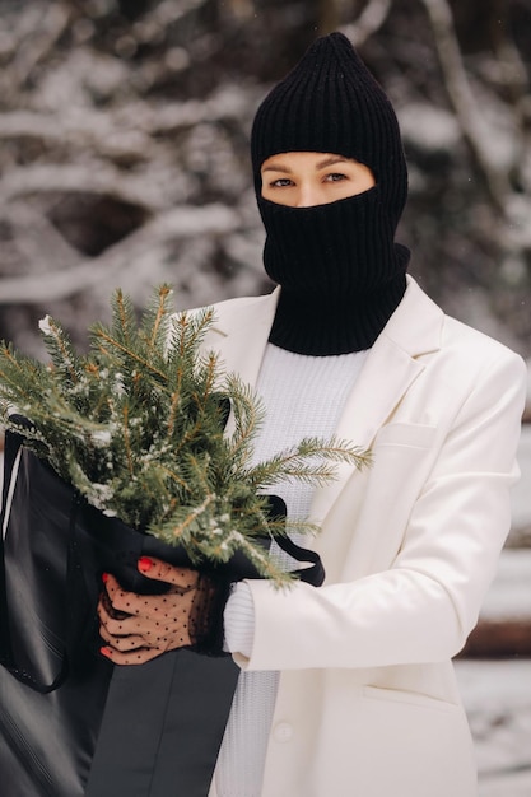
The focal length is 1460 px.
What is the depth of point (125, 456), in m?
1.582
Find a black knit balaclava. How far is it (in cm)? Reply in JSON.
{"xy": [340, 232], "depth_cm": 185.9}
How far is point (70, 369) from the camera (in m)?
1.685
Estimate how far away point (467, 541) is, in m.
1.695
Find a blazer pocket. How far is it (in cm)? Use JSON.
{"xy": [406, 436], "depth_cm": 176.3}
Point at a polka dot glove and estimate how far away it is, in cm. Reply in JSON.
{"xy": [162, 615], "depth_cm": 158.2}
